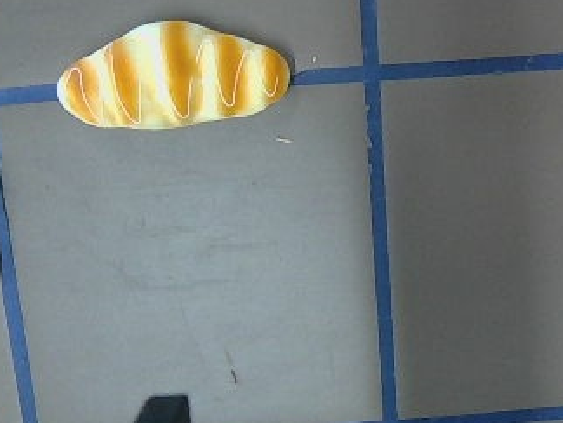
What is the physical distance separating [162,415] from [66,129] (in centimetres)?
41.3

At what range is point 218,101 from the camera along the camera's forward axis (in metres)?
0.49

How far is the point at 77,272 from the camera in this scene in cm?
54.0

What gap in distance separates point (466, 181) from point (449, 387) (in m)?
0.14

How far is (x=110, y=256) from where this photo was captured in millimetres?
537

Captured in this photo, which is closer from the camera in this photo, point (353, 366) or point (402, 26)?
point (402, 26)

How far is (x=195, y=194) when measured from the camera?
1.722 ft

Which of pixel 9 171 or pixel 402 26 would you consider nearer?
pixel 402 26

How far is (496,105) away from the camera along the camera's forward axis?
1.641 ft

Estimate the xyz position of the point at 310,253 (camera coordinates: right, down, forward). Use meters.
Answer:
(0.019, 0.027, 0.528)

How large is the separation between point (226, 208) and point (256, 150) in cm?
4.2

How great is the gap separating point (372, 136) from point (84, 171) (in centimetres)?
18.2

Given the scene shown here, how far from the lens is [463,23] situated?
1.614 feet

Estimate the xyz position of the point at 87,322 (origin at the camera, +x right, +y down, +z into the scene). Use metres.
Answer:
(-0.125, 0.072, 0.547)

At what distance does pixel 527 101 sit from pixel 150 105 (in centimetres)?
23.1

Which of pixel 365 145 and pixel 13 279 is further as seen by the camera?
pixel 13 279

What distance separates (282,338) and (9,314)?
0.578 ft

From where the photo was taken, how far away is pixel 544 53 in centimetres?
49.2

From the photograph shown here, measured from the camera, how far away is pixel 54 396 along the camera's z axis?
559 mm

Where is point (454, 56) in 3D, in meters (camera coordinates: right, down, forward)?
(0.107, -0.096, 0.496)

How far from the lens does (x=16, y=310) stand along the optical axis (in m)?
0.55
